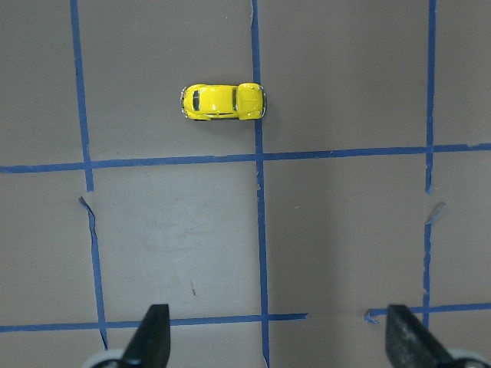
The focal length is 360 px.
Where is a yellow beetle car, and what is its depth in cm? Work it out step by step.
Location: (203, 101)
Edges: (181, 103), (265, 100)
Size in pixels = sqrt((265 - 181)^2 + (103 - 100)^2) = 84 px
Physical size ≈ 11.3 cm
Distance = focal length * physical size / size in pixels = 360 * 11.3 / 84 = 48.4 cm
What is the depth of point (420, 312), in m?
0.534
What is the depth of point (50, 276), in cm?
51.8
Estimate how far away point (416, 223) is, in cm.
51.8
